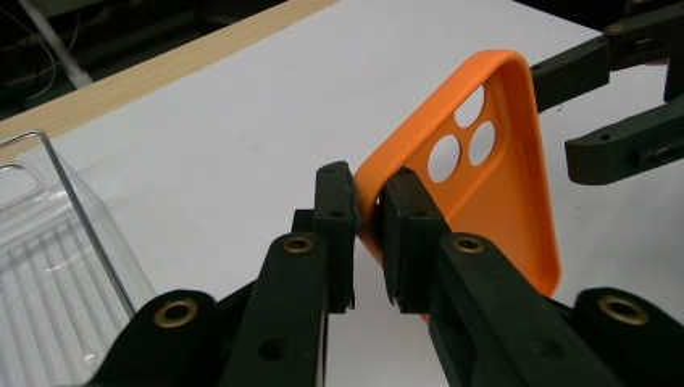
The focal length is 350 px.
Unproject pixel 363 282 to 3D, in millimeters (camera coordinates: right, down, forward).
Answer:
(16, 61, 238)

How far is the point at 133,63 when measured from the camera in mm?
1474

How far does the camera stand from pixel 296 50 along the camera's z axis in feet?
1.353

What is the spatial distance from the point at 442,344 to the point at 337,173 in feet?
0.186

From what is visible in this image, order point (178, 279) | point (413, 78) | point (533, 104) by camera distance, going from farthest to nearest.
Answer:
1. point (413, 78)
2. point (178, 279)
3. point (533, 104)

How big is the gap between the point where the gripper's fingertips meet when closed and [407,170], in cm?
1.8

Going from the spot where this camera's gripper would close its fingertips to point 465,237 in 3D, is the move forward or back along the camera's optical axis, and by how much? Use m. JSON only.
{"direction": "back", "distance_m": 0.035}

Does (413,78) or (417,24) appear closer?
(413,78)

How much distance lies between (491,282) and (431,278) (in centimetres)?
2.2

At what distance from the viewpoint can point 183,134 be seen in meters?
0.328

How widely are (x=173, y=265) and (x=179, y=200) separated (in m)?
0.058

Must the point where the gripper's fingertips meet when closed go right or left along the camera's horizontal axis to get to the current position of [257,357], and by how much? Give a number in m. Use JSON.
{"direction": "left", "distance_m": 0.022}

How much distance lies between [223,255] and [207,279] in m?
0.020

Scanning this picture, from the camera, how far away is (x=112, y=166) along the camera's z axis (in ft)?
0.993

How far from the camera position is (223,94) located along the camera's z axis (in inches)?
14.34

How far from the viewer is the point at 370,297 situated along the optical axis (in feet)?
0.761

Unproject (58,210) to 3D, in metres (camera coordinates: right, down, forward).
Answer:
(-0.221, 0.014, 0.271)

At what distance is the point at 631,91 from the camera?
0.365 meters

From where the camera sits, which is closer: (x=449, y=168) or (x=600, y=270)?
(x=600, y=270)

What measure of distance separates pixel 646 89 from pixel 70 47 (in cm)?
187.3

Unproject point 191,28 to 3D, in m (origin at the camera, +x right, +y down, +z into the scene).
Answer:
(-0.709, -0.785, 1.652)

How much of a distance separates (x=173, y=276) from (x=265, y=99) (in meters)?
0.198

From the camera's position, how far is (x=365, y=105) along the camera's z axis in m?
0.351

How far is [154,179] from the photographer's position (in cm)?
29.4

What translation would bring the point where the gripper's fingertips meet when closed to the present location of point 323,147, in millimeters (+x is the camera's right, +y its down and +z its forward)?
(-26, -48, 203)

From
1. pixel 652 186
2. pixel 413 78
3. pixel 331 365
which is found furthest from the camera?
pixel 413 78
